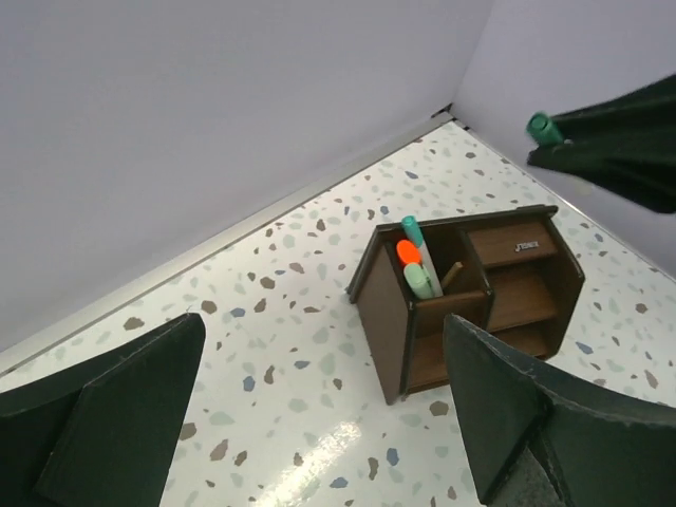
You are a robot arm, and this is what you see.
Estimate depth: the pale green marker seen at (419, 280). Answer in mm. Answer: 329 millimetres
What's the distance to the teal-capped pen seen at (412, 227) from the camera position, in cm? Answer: 35.6 centimetres
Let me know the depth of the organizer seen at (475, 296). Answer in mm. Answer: 360 millimetres
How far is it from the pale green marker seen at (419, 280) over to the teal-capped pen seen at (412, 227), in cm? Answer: 5.2 centimetres
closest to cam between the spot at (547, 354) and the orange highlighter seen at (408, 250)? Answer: The orange highlighter seen at (408, 250)
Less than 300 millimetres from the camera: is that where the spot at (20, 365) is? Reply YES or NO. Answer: NO
